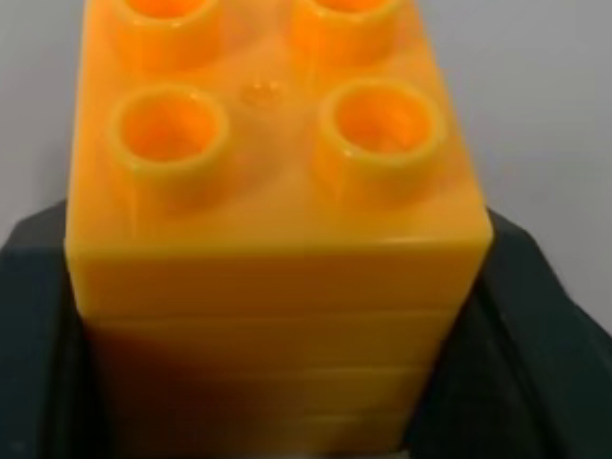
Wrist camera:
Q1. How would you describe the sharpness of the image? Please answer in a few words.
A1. Somewhat soft and blurry

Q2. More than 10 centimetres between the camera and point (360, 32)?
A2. no

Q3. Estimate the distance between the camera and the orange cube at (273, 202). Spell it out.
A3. seven centimetres

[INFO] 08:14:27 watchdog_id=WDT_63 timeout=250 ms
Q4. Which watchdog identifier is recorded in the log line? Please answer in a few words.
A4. The identifier is WDT_63

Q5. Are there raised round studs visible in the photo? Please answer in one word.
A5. Yes

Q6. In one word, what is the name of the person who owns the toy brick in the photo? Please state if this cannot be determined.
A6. Unknown

